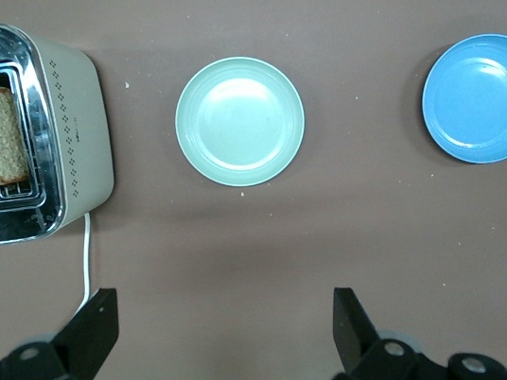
If the toaster were pushed directly away from the centre of the photo, which way would it move in the image, left or right?
left
Rotate the picture 90 degrees clockwise: which edge, bottom or top, is the toaster now closer to?
top
Suppose the image is cut down the middle and the two halves trade places. Would the blue plate near column 485, row 91 then sit in the right-hand half?
no
